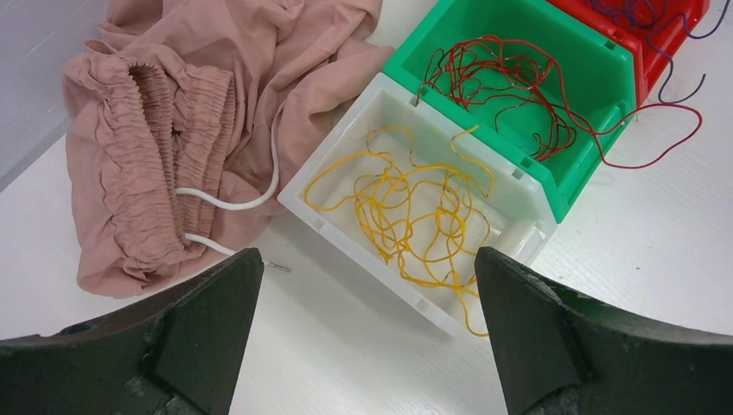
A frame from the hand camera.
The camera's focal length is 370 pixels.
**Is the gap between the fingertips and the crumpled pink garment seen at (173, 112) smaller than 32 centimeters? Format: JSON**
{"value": true}

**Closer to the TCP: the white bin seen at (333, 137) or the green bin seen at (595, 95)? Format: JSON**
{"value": "white bin"}

